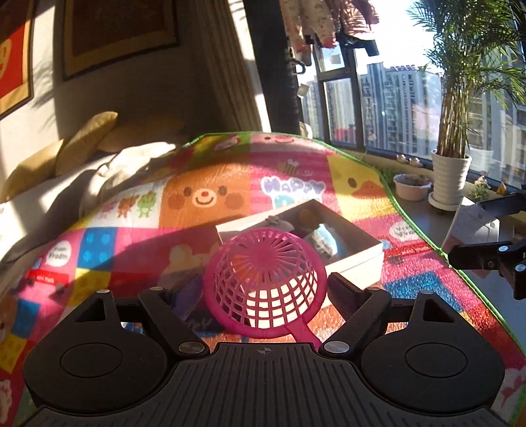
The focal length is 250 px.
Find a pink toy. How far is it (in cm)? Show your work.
Position in the image: (265, 280)
Endpoints: (205, 273), (325, 293)
Apparent size = √((325 − 205)² + (293 − 273)²) = 122 px
Real size ≈ 6.9 cm
Distance from the camera = focal length × real size ÷ apparent size = 250 × 6.9 ÷ 122 = 14.1 cm
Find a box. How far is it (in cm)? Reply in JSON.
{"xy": [360, 267], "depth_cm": 29.9}
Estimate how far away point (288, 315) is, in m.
0.12
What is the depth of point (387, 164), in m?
2.17
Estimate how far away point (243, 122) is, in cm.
90.5
